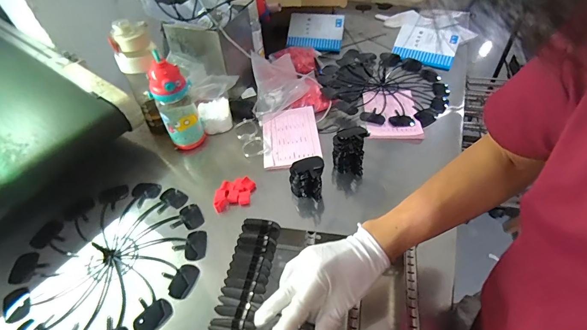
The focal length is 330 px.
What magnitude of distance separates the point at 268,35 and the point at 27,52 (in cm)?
66.5

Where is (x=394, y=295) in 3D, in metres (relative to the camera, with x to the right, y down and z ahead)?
(0.167, 0.217, 0.552)

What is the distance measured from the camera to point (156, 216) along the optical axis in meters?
0.649

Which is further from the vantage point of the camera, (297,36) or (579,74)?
(297,36)

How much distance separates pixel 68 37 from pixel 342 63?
0.694 metres

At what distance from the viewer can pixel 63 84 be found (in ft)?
2.395

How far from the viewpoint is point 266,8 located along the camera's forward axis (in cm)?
95.7

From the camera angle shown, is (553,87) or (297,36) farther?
(297,36)

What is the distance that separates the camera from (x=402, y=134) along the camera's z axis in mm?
753

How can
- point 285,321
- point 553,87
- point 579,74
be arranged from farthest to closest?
point 285,321 > point 553,87 > point 579,74

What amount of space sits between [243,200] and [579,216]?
50.4 cm

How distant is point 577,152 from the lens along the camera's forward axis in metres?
0.239

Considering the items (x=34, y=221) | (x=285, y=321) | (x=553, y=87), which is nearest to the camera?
(x=553, y=87)

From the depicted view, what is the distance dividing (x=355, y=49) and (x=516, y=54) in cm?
96.7

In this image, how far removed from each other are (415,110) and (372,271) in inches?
21.07

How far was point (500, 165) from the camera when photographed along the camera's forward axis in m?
0.399

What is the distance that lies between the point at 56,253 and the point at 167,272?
0.223m

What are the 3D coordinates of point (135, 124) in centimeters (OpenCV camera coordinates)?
(-34.9, -9.0, 73.7)

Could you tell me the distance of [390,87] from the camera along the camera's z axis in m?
0.876

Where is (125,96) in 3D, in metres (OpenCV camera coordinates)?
(-0.353, -0.143, 0.698)

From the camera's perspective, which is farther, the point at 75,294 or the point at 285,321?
the point at 75,294

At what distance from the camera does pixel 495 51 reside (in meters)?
1.533

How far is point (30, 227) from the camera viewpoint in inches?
24.90
